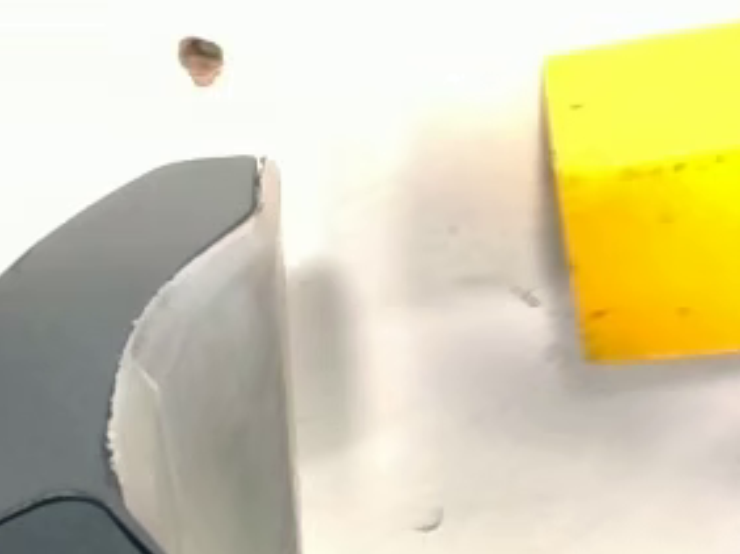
What is the distance between the camera and the matte yellow cube at (701,195)? Tell me briefly. Answer: Estimated at 6.4 inches.
What is the distance between the camera and the spot at (657,213)? Tell me briefly. Answer: Estimated at 6.5 inches.
What is the distance between the camera and the spot at (662,169)? Tell me briefly. Answer: Estimated at 6.3 inches.
What is the distance between the camera and the spot at (334,119)? Tell me briefly. Answer: Estimated at 8.0 inches.
What is the distance between the camera and the spot at (675,195)? Tell me briefly. Answer: Estimated at 6.4 inches.
